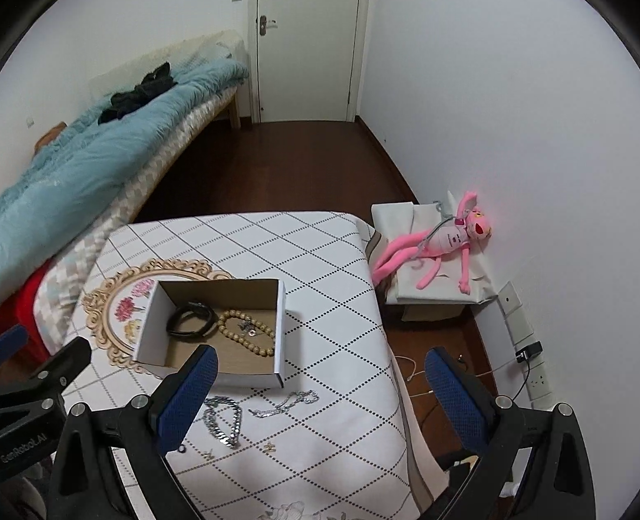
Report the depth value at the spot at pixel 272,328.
The depth is 340mm.

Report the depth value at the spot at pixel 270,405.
The depth is 273mm.

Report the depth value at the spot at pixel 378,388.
The depth is 290mm.

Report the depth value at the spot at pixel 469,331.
The depth is 781mm.

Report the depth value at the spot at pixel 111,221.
The depth is 497mm.

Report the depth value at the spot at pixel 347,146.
The depth is 1750mm.

